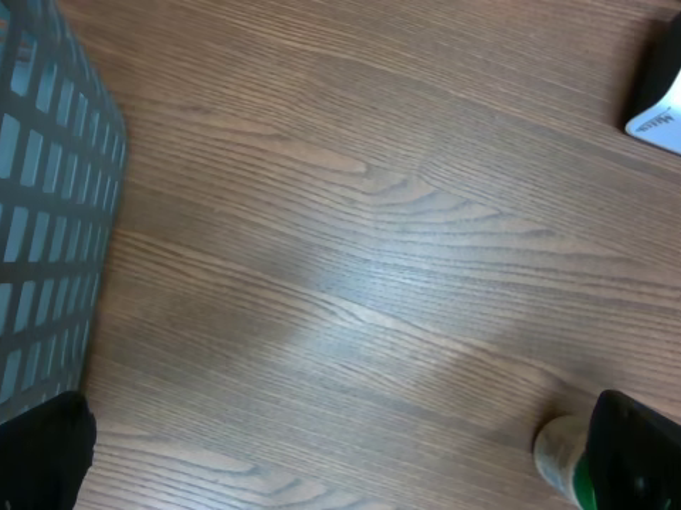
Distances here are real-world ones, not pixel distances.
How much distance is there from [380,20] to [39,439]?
17.11 inches

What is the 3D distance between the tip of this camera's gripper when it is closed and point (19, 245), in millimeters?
186

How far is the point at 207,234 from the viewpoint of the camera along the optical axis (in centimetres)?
39.7

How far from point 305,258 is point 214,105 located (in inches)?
6.19

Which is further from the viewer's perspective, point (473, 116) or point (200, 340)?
point (473, 116)

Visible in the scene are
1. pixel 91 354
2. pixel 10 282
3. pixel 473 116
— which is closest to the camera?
pixel 10 282

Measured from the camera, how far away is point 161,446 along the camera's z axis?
38.7cm

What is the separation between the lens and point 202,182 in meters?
0.398

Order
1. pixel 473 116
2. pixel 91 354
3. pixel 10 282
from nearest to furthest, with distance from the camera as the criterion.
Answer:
pixel 10 282
pixel 91 354
pixel 473 116

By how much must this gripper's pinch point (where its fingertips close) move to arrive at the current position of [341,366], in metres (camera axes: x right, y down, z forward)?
(0.006, 0.064, 0.313)

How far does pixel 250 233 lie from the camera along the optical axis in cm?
40.2

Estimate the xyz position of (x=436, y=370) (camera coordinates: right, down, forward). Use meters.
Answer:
(0.086, 0.104, 0.419)

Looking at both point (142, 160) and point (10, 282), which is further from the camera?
point (142, 160)

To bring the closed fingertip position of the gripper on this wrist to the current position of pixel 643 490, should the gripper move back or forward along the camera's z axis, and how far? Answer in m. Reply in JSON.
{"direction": "back", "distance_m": 0.019}

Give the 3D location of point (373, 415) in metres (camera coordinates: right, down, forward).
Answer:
(0.029, 0.143, 0.410)

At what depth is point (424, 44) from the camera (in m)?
0.427

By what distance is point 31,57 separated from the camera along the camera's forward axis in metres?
0.185

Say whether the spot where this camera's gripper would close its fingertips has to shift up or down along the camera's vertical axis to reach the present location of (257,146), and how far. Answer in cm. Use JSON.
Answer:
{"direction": "up", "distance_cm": 13.0}

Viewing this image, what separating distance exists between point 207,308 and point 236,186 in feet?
0.359

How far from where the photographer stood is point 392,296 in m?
0.416

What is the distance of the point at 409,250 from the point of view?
41.9cm

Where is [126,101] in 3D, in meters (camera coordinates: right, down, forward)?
(-0.187, -0.134, 0.392)

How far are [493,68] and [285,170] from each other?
21.6 centimetres

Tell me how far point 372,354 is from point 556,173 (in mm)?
241

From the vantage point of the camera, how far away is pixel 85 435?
0.092m

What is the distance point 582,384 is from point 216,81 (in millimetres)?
434
